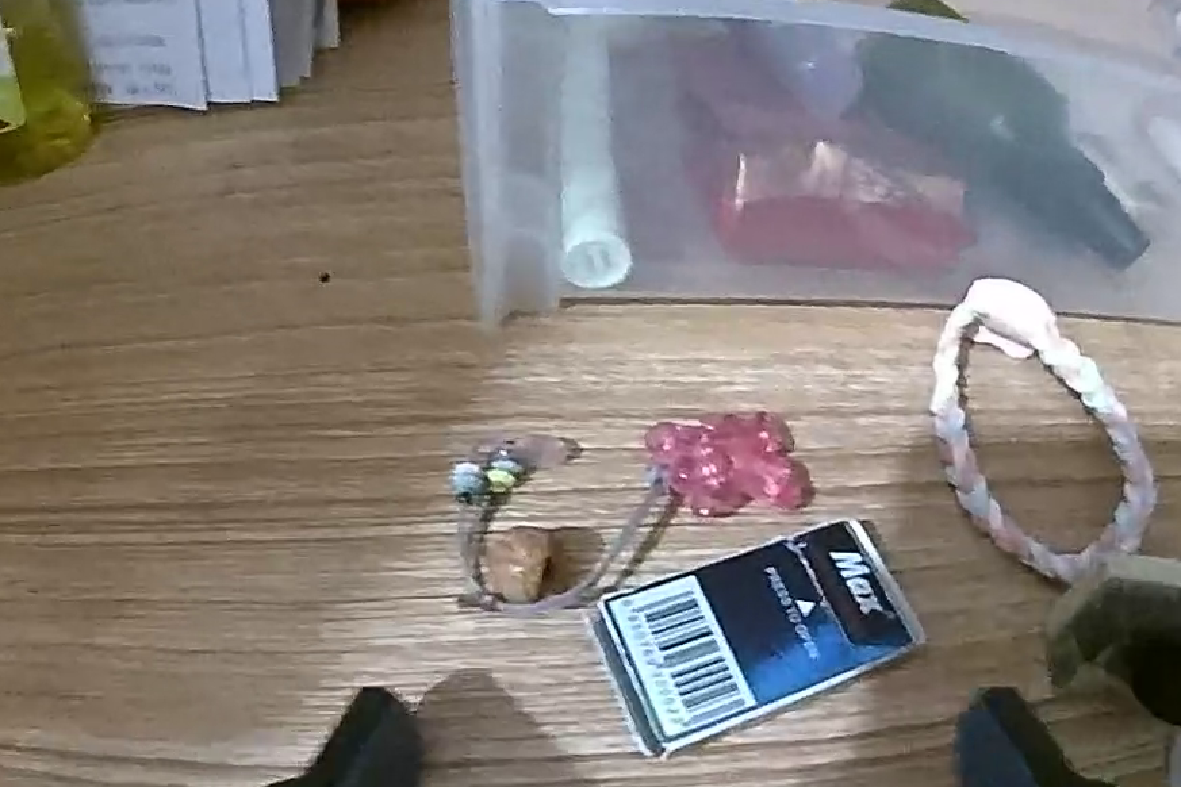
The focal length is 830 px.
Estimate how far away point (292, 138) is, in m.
0.21
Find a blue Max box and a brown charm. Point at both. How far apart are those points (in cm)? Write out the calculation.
Blue Max box: pixel (756, 641), depth ≈ 13.1 cm
Brown charm: pixel (518, 560), depth ≈ 13.7 cm
Offset in the image plane ≈ 4.1 cm
Depth offset = 13.7 - 13.1 = 0.6 cm
Straight-line distance = √(offset in the image plane² + depth offset²) = √(4.1² + 0.6²) = 4.1 cm
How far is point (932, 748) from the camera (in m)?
0.13
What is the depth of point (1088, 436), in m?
0.18
